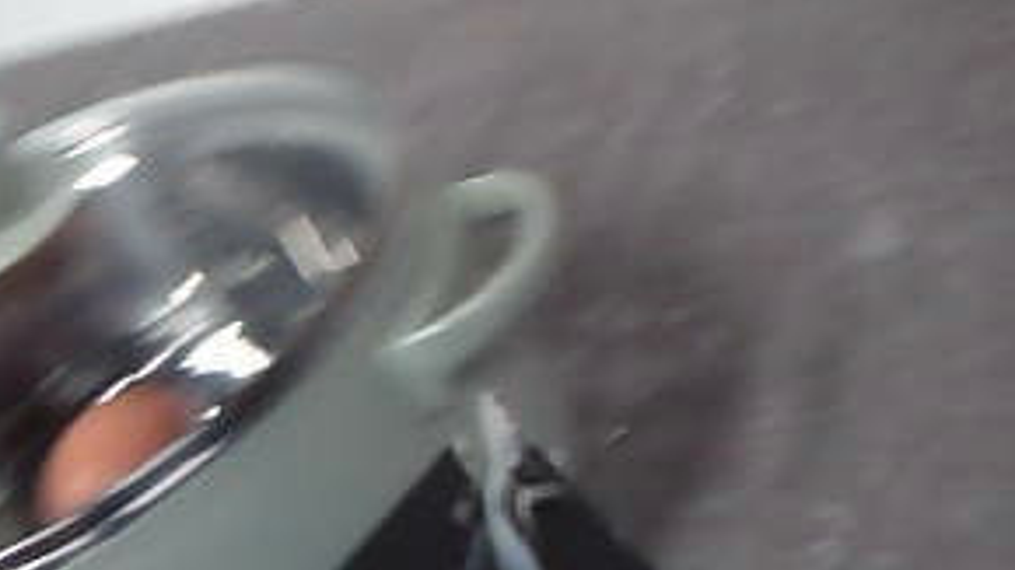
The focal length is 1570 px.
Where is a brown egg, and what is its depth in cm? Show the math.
Pixel: (141, 417)
Edge pixels: (35, 495), (173, 393)
Apparent span = √((173 − 35)² + (495 − 393)²) = 172 px
True span ≈ 5.0 cm
Depth = focal length × true span / apparent span = 1570 × 5.0 / 172 = 45.6 cm
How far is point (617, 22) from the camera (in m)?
0.76
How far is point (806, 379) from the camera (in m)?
0.50
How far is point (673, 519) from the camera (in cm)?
47.3
